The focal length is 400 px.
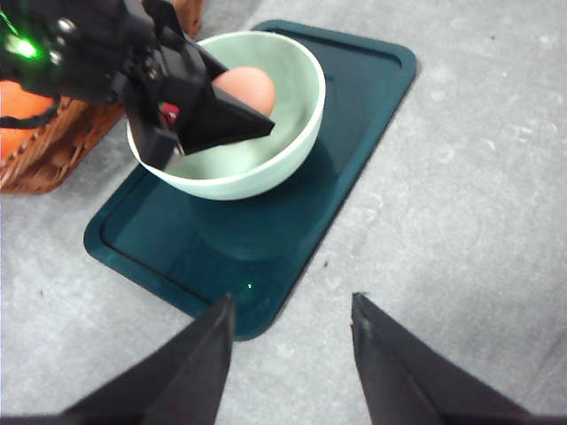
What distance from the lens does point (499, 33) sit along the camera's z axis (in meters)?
0.333

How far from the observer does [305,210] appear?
27.9 cm

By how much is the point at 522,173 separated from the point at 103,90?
0.847 feet

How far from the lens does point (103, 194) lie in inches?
12.69

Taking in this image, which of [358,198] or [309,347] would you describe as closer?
[309,347]

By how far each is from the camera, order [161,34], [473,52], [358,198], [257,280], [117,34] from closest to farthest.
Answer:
[117,34] < [161,34] < [257,280] < [358,198] < [473,52]

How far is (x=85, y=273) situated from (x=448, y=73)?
1.037 ft

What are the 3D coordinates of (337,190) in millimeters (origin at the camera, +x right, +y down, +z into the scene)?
(32, -14, 280)

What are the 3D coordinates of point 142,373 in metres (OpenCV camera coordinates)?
(-0.029, 0.032, 0.080)

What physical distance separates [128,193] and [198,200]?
6.0 centimetres

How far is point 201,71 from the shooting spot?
20.2cm

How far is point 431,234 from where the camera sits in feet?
0.850

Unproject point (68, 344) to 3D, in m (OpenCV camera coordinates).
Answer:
(-0.146, 0.088, 0.265)

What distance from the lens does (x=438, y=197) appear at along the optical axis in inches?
10.65

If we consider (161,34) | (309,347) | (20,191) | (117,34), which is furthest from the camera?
(20,191)

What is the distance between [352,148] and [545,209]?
13.1 cm

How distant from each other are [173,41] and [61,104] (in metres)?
0.126

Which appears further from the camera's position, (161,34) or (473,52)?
(473,52)

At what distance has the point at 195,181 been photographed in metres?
0.234

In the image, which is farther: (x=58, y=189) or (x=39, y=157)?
(x=58, y=189)

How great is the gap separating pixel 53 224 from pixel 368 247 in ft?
0.800

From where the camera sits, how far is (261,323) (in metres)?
0.243

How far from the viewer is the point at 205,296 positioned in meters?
0.261
